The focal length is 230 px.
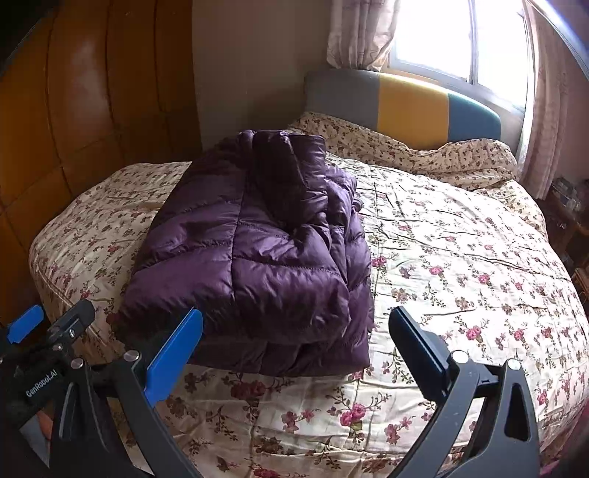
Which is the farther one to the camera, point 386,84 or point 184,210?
point 386,84

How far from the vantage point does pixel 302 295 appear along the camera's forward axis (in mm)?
129

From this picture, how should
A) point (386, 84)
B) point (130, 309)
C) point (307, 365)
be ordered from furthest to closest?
point (386, 84) > point (307, 365) > point (130, 309)

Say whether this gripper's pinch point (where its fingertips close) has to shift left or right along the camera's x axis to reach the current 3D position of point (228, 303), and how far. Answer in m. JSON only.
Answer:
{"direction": "left", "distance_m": 0.039}

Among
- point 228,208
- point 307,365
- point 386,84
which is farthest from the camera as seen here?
point 386,84

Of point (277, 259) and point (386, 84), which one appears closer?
point (277, 259)

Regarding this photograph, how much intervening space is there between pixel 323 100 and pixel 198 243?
1114 millimetres

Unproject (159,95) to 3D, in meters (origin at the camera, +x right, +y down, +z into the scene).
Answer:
(-0.851, -0.964, 1.016)

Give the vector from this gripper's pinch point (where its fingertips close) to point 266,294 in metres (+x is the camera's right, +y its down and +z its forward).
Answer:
(-0.017, -0.009, -0.001)

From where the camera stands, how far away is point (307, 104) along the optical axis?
100.1 centimetres

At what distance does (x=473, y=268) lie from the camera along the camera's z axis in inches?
10.59

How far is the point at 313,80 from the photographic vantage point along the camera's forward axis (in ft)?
3.083

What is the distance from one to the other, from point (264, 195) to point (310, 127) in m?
0.979

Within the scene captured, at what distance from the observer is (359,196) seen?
425 millimetres

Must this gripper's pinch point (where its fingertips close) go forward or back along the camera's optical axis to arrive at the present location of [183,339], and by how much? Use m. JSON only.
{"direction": "back", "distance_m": 0.043}

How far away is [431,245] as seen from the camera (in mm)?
313

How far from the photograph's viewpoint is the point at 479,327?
0.193 meters

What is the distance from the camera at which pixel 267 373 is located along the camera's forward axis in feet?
0.533

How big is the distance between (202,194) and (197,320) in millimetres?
157

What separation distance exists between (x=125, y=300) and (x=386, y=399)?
8.80 inches

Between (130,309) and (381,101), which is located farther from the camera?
(381,101)

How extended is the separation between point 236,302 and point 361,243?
134 mm

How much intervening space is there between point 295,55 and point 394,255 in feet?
4.647

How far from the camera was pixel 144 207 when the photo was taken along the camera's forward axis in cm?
40.3

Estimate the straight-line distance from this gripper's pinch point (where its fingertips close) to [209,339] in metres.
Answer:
0.061

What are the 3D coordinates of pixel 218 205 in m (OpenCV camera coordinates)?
(-0.070, -0.039, 0.202)

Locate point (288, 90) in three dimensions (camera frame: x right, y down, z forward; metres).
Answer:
(-0.031, -1.019, 1.220)
